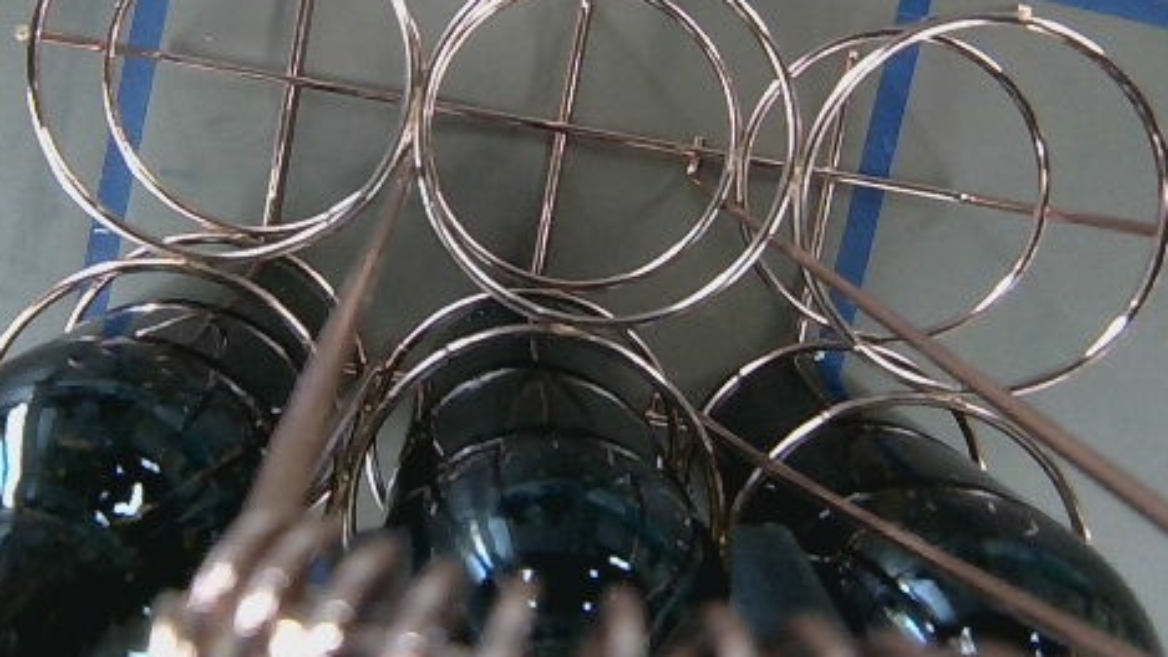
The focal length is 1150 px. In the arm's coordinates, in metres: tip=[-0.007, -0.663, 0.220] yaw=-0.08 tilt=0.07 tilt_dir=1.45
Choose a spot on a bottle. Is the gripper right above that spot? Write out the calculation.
Bottle: at (875, 461)
Going straight down, the gripper lands at: (524, 332)
Offset right in the picture ≈ 0.078 m
Offset up in the picture ≈ -0.014 m
Picture right, in the arm's axes = (cos(yaw), sin(yaw)) = (cos(-0.08), sin(-0.08)) = (0.997, -0.080)
Picture up, in the arm's axes = (-sin(yaw), cos(yaw)) = (0.080, 0.997)
Move = offset right × picture right + offset up × picture up = 0.078 × (0.997, -0.080) + (-0.014) × (0.080, 0.997) = (0.077, -0.020) m
Target = tip + move = (-0.007, -0.663) + (0.077, -0.020) = (0.070, -0.683) m
Distance to move = √(0.077² + (-0.020)²) = 0.080 m
Lined up (within 0.02 m)? 0.080 ≥ 0.02, so no
